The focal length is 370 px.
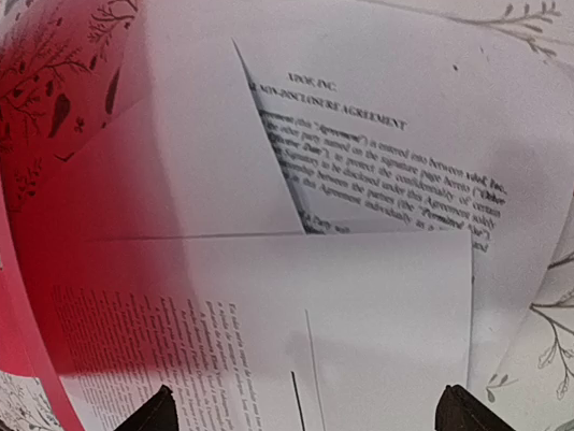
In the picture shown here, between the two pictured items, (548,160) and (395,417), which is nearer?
(548,160)

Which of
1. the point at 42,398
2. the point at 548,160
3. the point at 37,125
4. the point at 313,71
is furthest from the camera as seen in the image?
the point at 42,398

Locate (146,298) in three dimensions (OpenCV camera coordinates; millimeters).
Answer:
(-76, 44, 186)

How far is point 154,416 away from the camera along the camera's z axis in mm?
77

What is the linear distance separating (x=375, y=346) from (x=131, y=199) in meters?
0.138

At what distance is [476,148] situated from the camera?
4.47 inches

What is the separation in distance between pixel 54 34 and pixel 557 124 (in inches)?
11.33

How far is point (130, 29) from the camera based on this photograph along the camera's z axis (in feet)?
0.550

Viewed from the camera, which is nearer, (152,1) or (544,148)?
(544,148)

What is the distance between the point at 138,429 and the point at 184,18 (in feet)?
0.543

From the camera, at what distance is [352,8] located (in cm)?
12.3

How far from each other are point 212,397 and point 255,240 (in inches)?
3.82

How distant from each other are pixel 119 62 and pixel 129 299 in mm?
131

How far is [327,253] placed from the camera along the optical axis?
141 mm

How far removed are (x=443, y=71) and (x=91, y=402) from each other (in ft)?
1.044

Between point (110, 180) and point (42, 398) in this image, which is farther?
point (42, 398)

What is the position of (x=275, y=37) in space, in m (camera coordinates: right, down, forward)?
(-0.005, -0.072, 0.137)

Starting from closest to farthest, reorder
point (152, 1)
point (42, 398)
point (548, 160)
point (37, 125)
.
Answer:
point (548, 160)
point (152, 1)
point (37, 125)
point (42, 398)

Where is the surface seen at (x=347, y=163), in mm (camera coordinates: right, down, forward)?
(22, -19, 133)

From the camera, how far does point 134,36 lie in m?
0.167

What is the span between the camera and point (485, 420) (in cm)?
6.7

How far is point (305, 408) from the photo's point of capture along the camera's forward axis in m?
0.157

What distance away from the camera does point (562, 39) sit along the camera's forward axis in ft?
0.307
